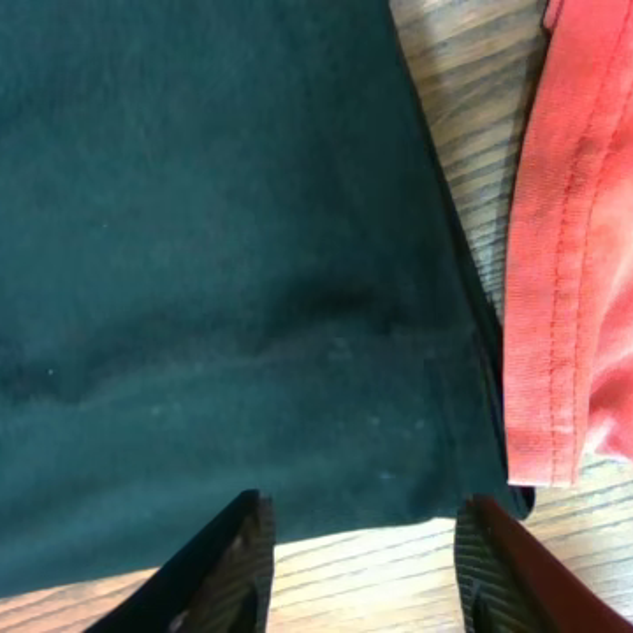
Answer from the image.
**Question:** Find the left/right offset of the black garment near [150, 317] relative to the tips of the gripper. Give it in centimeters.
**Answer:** Left: 6.3 centimeters

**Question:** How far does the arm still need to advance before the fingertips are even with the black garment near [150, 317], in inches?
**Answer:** Around 3.2 inches

